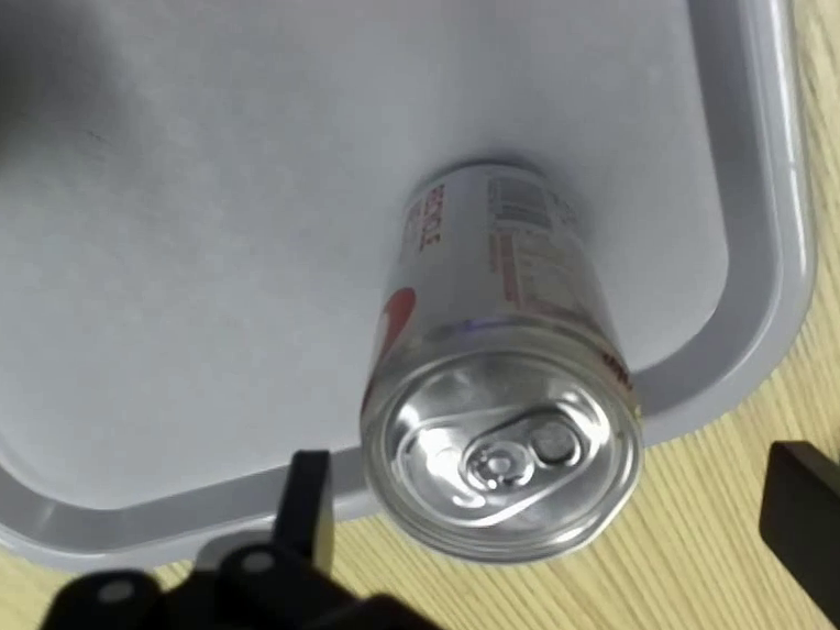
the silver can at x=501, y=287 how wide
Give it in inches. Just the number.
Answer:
2.0
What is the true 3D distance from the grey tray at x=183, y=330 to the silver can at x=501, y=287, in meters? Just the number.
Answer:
0.141
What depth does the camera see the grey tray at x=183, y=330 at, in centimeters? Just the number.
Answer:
26.6
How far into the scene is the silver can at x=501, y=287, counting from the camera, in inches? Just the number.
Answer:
6.3
